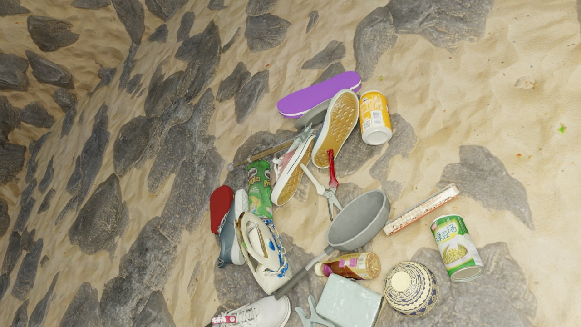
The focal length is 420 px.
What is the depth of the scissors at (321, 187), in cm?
112.4
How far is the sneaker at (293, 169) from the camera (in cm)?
122.2
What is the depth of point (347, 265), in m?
0.936
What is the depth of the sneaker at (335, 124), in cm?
116.9
